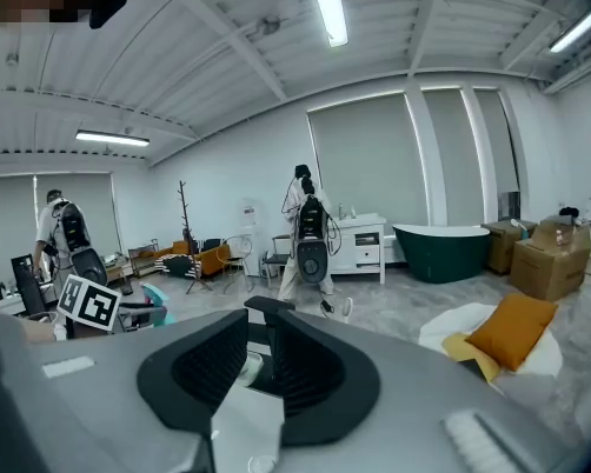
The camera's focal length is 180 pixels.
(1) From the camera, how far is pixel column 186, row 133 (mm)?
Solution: The camera is 2461 millimetres from pixel column 186, row 133.
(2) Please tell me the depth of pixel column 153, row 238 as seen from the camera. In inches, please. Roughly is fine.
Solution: Pixel column 153, row 238 sits about 136 inches away.
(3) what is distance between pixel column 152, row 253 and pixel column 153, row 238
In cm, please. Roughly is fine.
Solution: Straight line: 58 centimetres.
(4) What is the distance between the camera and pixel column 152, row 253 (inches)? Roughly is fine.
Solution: 122 inches.
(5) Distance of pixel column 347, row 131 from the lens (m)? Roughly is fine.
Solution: It's about 2.38 metres away.
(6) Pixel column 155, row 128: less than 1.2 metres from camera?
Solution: Nope
